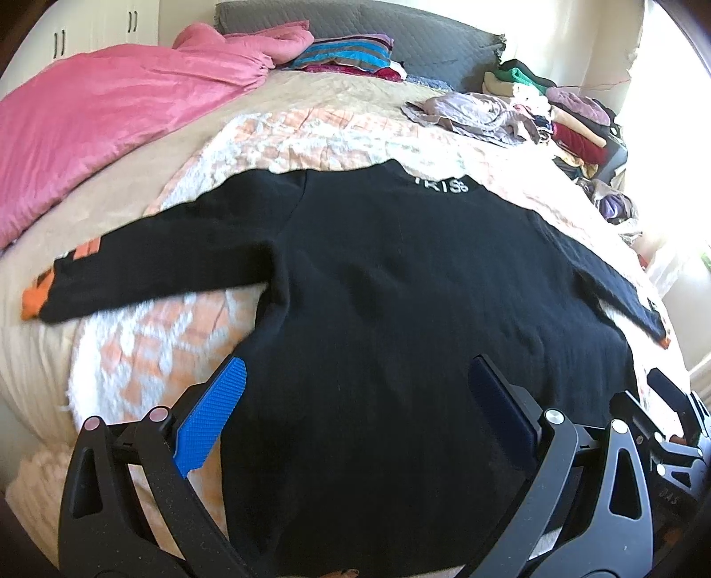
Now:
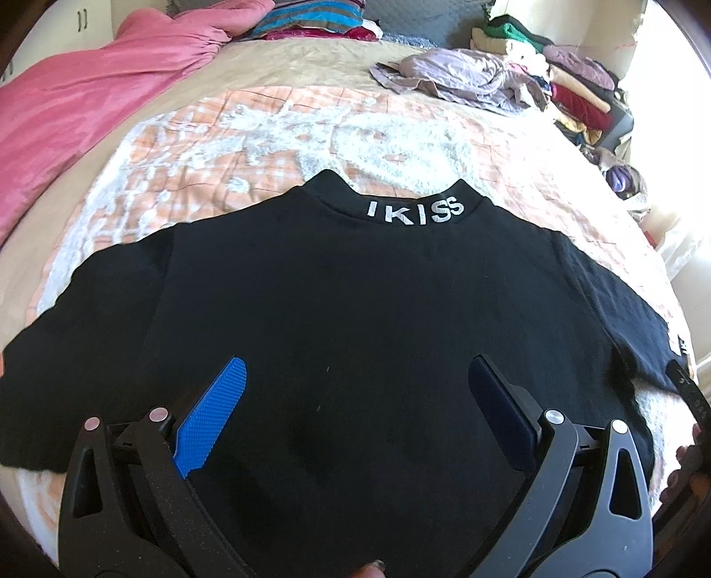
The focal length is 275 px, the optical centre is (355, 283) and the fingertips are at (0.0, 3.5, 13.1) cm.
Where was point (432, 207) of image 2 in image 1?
[449, 183]
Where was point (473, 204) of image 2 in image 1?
[474, 186]
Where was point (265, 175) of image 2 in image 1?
[349, 160]
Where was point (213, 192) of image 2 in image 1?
[320, 163]
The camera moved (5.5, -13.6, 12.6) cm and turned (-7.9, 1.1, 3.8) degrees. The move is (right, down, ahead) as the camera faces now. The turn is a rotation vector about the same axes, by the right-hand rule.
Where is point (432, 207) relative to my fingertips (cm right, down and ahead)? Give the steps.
In image 1: (449, 183)
Lens distortion: too large to triangulate
Depth by eye ≈ 21.1 cm
Right of the camera ≈ 6.3 cm
Down from the camera ≈ -6.1 cm
From the fingertips = (right, down, depth) - fingertips = (6.3, -6.1, 21.1) - (0.0, 3.5, 13.1) = (6.3, -9.6, 8.0) cm
Between the fingers? no
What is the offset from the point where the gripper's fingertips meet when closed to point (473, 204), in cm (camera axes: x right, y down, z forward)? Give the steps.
In image 1: (474, 186)
Lens distortion: too large to triangulate
Depth by eye ≈ 22.8 cm
Right of the camera ≈ 10.8 cm
Down from the camera ≈ -7.2 cm
From the fingertips = (right, down, depth) - fingertips = (10.8, -7.2, 22.8) - (0.0, 3.5, 13.1) = (10.8, -10.7, 9.7) cm
Between the fingers? no
